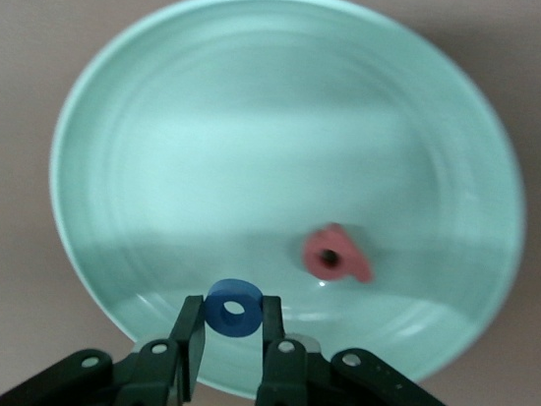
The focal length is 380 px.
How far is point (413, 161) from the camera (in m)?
0.155
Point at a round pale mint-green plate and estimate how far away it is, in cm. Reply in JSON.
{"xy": [233, 101], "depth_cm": 16.2}
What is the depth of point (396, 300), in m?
0.180
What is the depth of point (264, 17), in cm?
13.6
